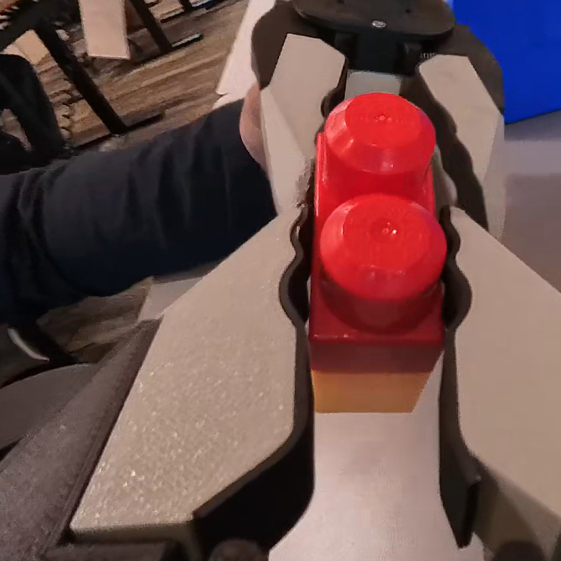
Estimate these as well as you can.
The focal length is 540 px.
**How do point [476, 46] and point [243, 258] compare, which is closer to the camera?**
Point [243, 258].

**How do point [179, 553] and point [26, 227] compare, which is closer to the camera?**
Point [179, 553].

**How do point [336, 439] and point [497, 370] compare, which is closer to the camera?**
Point [497, 370].

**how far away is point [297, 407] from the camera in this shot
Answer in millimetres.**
~79 mm.

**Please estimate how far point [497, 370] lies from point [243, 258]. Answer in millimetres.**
~55 mm.

